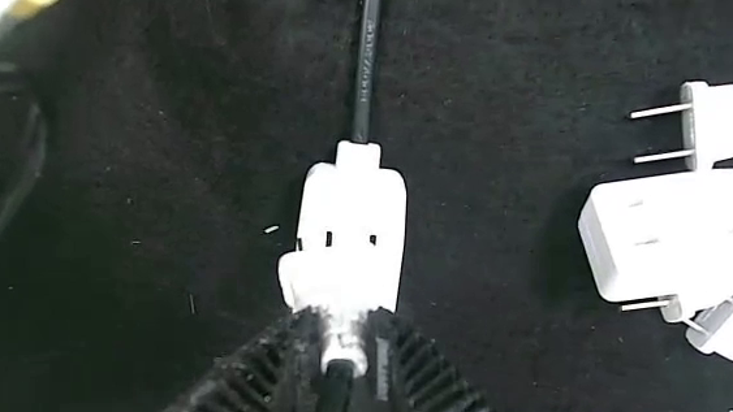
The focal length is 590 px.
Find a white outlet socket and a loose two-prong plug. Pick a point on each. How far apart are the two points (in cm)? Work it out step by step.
White outlet socket: at (350, 231), depth ≈ 15.4 cm
Loose two-prong plug: at (728, 121), depth ≈ 15.6 cm
Difference across the image ≈ 10.3 cm
Depth difference = 15.6 - 15.4 = 0.2 cm
Total distance = √(difference across the image² + depth difference²) = √(10.3² + 0.2²) = 10.3 cm
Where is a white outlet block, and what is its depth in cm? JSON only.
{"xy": [676, 237], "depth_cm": 15.4}
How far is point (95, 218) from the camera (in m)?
0.175
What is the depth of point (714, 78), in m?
0.164
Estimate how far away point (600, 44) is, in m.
0.160
